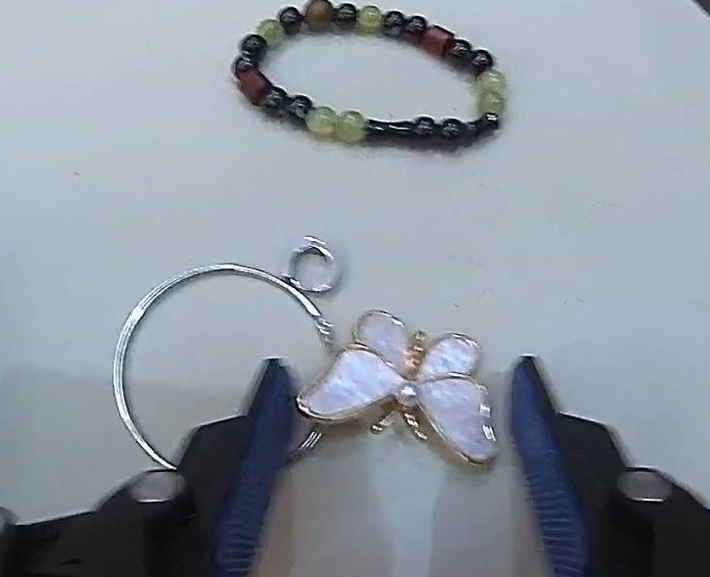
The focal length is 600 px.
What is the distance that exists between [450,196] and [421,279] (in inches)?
0.96

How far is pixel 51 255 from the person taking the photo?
0.140 metres

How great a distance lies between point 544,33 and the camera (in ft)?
0.561

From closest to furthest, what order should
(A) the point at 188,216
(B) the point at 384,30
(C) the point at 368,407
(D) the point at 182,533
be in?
(D) the point at 182,533, (C) the point at 368,407, (A) the point at 188,216, (B) the point at 384,30

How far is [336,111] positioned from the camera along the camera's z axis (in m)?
0.158

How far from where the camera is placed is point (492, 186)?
0.494 feet

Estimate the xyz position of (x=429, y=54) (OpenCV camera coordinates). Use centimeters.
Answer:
(2.1, -6.9, 16.7)

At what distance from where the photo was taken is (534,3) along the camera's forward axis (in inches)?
6.94

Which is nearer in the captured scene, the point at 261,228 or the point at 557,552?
the point at 557,552

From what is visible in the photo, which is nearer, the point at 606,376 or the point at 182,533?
the point at 182,533

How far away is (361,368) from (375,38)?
100 mm

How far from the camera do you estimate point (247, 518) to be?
83mm

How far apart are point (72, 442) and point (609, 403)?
12.3cm

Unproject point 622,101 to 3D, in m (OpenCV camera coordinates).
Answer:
(0.080, -0.055, 0.162)

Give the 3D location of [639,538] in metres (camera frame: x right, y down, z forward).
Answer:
(0.039, 0.036, 0.073)

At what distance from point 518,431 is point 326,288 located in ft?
0.179

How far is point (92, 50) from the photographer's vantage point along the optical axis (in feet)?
0.542

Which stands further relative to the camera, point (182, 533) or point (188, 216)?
point (188, 216)

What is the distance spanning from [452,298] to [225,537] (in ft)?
0.269

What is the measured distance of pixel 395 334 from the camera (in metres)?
0.133

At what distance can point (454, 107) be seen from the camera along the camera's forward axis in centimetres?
16.0

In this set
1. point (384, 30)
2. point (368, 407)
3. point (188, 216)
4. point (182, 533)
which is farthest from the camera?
point (384, 30)

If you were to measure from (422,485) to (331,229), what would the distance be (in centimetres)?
6.4
